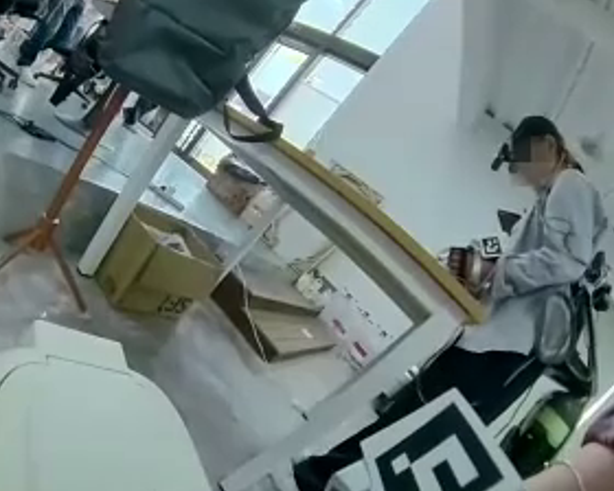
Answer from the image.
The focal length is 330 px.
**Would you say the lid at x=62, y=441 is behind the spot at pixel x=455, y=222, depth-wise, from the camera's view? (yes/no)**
no

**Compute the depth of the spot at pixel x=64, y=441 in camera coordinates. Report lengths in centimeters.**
16.2 cm

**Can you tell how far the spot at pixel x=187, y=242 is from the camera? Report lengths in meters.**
1.470 m

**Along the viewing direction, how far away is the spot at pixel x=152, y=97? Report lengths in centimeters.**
69.4 cm

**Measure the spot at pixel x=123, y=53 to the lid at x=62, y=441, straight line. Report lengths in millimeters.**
683 mm

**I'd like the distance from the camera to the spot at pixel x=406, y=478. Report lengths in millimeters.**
149 mm

